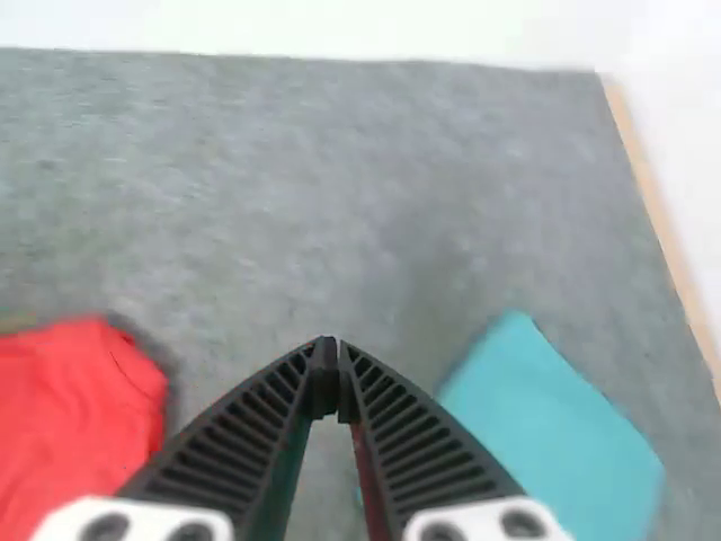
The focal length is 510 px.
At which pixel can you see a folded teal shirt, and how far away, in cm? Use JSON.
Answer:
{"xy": [552, 438], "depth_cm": 33.1}

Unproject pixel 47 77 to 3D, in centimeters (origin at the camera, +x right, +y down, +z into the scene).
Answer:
(-22.6, -13.5, 35.4)

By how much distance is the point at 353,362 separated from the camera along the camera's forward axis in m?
0.127

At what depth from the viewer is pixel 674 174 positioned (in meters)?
0.446

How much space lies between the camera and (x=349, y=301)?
1.147ft

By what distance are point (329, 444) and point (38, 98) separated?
304mm

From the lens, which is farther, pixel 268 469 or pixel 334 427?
pixel 334 427

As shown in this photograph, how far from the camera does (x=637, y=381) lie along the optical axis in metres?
0.381

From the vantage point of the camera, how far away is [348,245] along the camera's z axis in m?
0.363

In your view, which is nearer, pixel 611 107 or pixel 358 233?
pixel 358 233

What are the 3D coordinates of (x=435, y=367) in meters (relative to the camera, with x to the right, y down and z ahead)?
(0.044, 0.066, 0.348)

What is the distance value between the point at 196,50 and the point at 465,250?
0.256 metres

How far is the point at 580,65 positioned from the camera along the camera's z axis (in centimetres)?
47.0

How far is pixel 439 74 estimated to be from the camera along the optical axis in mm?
435

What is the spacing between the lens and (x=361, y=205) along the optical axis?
376 mm

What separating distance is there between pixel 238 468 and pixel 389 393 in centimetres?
3.5

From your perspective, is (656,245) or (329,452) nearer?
(329,452)

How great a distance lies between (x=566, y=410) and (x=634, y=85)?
0.315m
